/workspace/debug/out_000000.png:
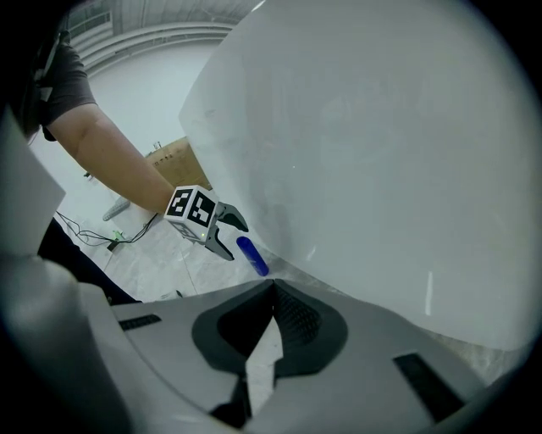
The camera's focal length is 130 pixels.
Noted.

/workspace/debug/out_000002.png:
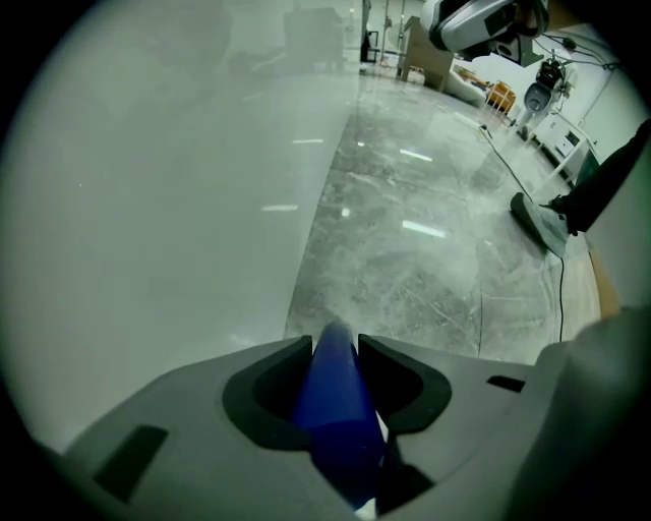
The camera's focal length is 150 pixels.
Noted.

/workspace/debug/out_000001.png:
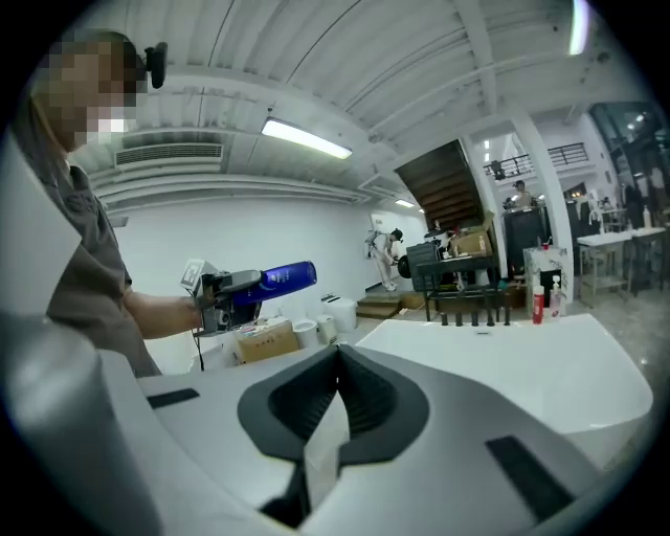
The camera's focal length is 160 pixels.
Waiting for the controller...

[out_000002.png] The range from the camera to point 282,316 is 21.2 cm.
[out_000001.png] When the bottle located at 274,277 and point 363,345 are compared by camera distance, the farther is point 363,345.
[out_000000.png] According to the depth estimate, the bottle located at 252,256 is 38.0 cm from the camera.
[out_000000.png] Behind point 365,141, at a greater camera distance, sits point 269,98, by 3.6 cm.
